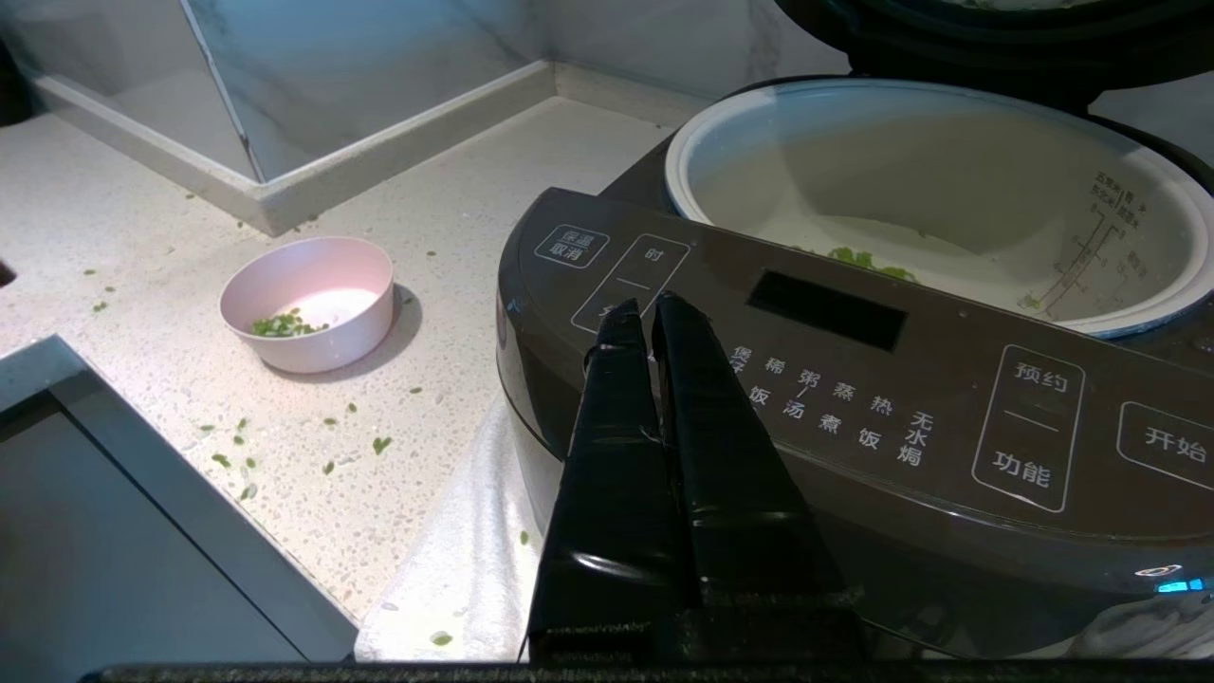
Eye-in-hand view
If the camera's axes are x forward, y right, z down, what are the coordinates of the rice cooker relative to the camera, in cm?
(40.4, 21.2, -7.3)
